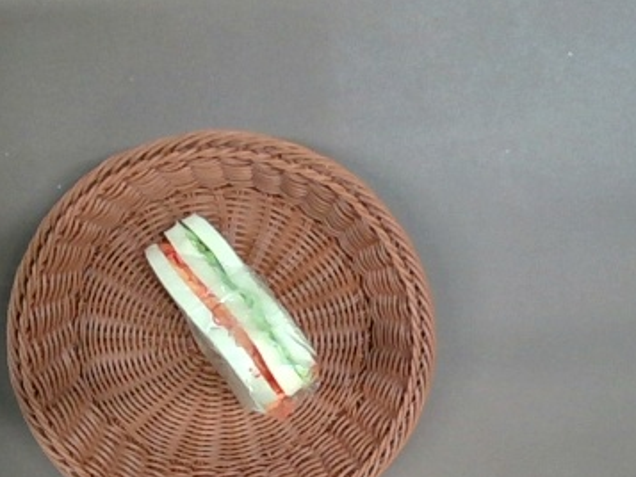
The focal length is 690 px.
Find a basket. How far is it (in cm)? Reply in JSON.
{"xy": [91, 420], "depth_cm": 52.1}
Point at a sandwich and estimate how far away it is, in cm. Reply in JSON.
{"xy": [234, 314], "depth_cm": 42.3}
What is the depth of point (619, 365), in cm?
54.2
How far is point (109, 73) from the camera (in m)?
0.474
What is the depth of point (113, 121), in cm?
48.2
